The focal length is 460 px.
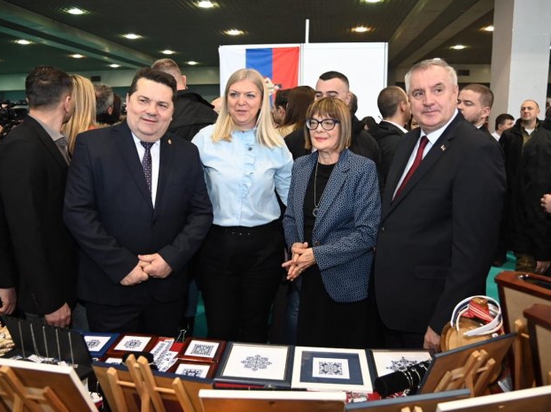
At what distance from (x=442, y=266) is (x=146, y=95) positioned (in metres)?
1.39

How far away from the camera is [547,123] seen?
3.08 m

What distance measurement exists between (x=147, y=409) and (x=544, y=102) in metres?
5.84

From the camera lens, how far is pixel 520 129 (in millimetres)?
4871

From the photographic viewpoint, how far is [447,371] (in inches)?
44.6

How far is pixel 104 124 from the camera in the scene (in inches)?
129

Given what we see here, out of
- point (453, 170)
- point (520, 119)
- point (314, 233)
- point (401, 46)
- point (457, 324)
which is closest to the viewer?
point (457, 324)

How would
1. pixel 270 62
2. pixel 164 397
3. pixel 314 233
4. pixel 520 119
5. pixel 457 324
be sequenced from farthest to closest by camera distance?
pixel 520 119 → pixel 270 62 → pixel 314 233 → pixel 457 324 → pixel 164 397

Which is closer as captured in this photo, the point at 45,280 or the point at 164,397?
the point at 164,397

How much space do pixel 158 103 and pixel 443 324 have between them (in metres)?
1.45

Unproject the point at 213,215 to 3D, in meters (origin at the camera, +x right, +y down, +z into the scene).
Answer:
(-0.30, 0.05, 2.25)

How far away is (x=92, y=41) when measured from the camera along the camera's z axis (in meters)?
10.3

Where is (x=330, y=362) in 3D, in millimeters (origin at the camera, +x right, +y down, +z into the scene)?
(179, 510, 1480)

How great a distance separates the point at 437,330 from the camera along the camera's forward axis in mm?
1708

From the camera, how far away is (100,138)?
1925mm

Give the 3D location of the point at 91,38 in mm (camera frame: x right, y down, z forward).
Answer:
(-4146, -3786, 10253)

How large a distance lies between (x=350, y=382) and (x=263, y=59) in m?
3.23

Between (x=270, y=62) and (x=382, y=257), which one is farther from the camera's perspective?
(x=270, y=62)

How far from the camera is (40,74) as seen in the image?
2044mm

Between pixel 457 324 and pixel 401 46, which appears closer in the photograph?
pixel 457 324

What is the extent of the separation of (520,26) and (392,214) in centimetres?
460

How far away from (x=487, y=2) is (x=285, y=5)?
323 cm

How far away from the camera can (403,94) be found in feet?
10.3
